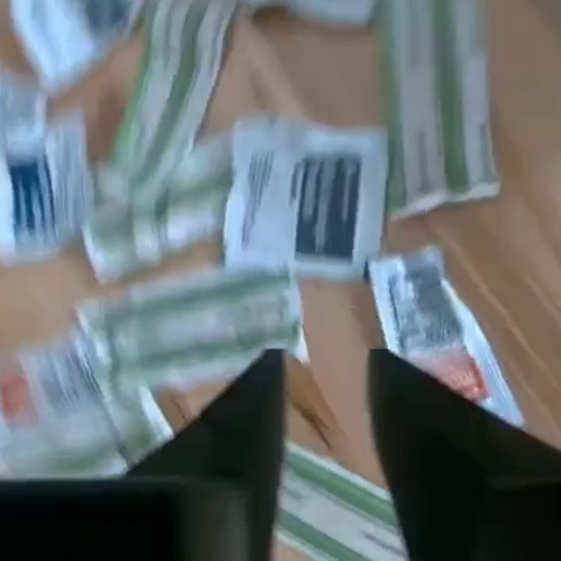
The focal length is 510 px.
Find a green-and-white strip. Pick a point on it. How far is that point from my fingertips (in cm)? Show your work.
Where the fingertips would meet: pixel (334, 365), depth ≈ 10.9 cm
Green-and-white strip: pixel (437, 94), depth ≈ 17.0 cm
Ahead = object depth − fingertip depth = 17.0 − 10.9 = 6.1 cm
Right of the fingertips ≈ 4.1 cm
Down from the fingertips ≈ -8.1 cm
Distance = √(ahead² + right² + down²) = √(6.1² + 4.1² + (-8.1)²) = 10.9 cm
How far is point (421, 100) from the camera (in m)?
0.171
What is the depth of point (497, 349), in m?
0.162
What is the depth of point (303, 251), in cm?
17.7
